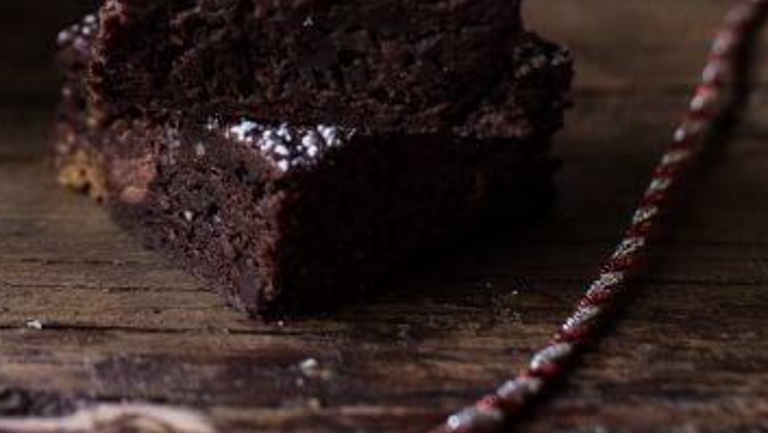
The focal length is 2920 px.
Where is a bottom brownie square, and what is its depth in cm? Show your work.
Position in the image: (310, 186)
Edge pixels: (66, 186), (549, 172)
Span in pixels = √((549 - 66)² + (186 - 172)²) = 483 px
True span ≈ 5.9 cm
Depth = focal length × true span / span in pixels = 2920 × 5.9 / 483 = 35.7 cm
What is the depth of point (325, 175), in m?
0.346
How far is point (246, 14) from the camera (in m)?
0.348
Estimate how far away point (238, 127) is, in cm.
35.0
